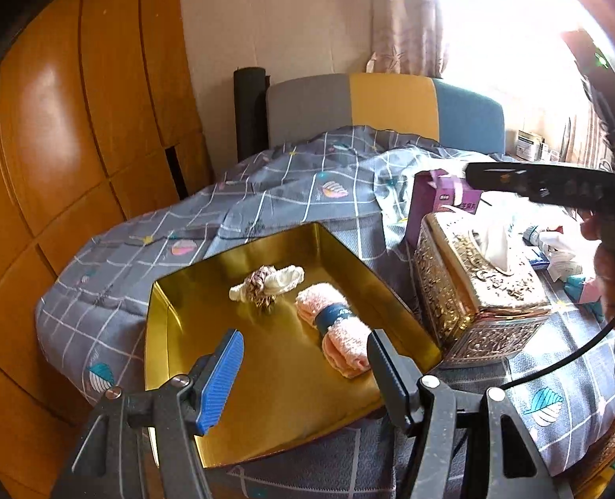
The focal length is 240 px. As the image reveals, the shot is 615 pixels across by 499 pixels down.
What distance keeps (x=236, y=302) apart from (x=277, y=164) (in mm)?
516

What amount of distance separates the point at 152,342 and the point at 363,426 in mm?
251

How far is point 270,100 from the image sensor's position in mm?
961

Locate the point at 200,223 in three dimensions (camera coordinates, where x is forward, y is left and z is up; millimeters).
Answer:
(525, 247, 64)

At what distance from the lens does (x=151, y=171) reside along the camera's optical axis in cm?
90.2

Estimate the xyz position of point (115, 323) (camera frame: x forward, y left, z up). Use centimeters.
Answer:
(31.0, 33.2, -12.0)

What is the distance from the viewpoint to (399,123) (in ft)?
2.873

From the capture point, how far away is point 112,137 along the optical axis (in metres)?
0.648

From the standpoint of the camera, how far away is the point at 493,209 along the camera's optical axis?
18.55 inches

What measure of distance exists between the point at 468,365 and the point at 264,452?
224 millimetres

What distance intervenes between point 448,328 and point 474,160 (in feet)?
2.559

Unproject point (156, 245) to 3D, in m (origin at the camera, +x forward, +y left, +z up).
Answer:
(0.493, 0.351, 0.015)

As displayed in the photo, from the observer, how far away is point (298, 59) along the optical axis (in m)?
0.981

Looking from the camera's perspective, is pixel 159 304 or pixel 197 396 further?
pixel 159 304

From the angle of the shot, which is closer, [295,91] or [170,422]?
[170,422]

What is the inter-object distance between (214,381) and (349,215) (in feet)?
1.438

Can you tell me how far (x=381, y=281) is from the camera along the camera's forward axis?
0.258m

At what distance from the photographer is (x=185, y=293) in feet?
1.118

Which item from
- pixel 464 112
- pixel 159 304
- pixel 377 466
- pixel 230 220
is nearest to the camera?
pixel 377 466

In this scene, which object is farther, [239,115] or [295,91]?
[239,115]

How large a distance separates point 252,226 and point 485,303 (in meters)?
0.432

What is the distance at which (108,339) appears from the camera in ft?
0.919

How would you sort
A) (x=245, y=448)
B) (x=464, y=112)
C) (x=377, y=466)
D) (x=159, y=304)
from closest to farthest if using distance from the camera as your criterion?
(x=377, y=466)
(x=245, y=448)
(x=159, y=304)
(x=464, y=112)
